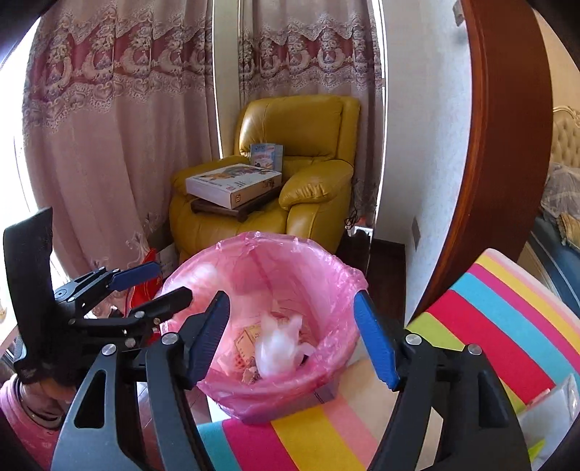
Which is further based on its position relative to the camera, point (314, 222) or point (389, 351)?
point (314, 222)

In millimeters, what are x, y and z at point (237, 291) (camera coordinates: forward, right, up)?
(370, -92, -90)

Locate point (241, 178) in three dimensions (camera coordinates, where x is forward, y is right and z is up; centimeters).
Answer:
(99.1, -23.3, 28.2)

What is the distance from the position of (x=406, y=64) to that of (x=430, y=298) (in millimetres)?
1238

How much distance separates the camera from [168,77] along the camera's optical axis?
88.2cm

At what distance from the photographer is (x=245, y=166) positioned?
1.182m

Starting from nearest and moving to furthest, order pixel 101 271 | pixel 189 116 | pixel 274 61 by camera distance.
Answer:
pixel 101 271
pixel 189 116
pixel 274 61

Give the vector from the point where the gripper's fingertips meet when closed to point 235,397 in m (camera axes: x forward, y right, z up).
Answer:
(0.019, -0.048, -0.095)

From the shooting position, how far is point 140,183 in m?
0.968

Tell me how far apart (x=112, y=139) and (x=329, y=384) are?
1157 millimetres

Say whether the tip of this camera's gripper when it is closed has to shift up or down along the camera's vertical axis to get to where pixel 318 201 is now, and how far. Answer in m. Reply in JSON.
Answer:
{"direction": "up", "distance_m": 0.179}

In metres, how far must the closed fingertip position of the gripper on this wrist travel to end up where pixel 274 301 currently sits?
0.283

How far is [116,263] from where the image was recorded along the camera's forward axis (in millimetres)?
870

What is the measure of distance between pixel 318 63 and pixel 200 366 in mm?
1771

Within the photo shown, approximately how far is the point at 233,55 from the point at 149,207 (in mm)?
1287

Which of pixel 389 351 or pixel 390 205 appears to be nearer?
pixel 389 351

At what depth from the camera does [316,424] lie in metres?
0.145

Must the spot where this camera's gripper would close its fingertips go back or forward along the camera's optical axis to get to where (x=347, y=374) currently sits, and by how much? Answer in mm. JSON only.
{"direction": "forward", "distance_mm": 58}

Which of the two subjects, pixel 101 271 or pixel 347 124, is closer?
pixel 101 271

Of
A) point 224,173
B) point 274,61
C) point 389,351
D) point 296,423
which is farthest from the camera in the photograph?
point 274,61

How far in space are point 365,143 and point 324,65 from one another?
0.651 meters

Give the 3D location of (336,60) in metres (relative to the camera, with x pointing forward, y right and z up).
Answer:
(1.163, 0.308, 1.239)

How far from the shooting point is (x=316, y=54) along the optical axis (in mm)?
1203

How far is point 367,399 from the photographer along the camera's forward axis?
6.35 inches

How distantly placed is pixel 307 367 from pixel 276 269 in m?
0.206

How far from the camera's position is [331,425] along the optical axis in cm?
14.3

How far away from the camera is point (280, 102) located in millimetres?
1265
